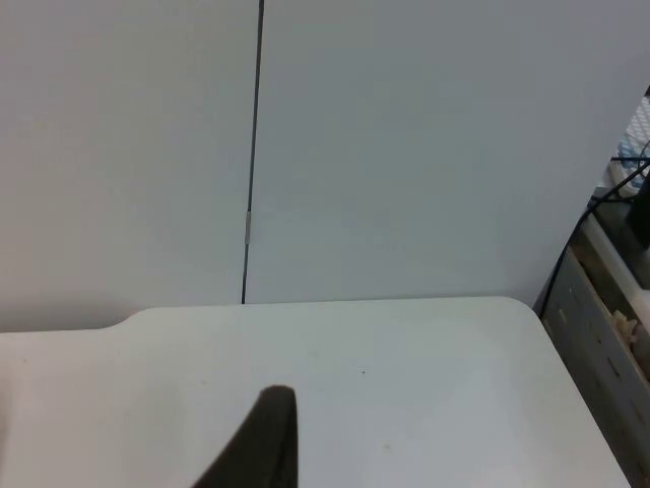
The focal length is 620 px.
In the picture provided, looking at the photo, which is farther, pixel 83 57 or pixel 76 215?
pixel 76 215

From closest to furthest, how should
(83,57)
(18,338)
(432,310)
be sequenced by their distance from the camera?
(83,57)
(18,338)
(432,310)

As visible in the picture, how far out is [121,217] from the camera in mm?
640

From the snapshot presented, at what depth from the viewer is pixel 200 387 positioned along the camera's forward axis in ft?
2.176

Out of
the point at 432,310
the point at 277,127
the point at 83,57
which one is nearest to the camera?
the point at 83,57

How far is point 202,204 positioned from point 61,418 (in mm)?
253

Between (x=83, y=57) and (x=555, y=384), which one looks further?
(x=555, y=384)

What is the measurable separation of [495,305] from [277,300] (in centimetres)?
29.2

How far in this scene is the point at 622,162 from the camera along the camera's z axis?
103.5cm

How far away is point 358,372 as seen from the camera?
2.322ft

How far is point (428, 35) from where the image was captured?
0.562 metres

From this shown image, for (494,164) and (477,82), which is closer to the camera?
(477,82)

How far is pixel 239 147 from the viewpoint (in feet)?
1.994

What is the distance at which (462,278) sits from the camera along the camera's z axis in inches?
31.85

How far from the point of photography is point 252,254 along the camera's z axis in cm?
71.0

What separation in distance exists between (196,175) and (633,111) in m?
0.467

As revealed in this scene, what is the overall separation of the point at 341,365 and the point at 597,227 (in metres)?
0.500

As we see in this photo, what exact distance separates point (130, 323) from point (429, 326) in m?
0.361

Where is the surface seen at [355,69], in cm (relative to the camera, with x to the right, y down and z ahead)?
(2.9, -17.7, 57.2)

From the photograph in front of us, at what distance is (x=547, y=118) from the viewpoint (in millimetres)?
653

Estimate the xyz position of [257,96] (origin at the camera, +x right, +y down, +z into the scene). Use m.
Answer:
(-0.061, -0.153, 0.572)

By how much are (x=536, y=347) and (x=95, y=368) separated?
52.1 centimetres

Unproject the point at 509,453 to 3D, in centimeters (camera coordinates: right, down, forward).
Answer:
(19.4, 20.1, 65.2)
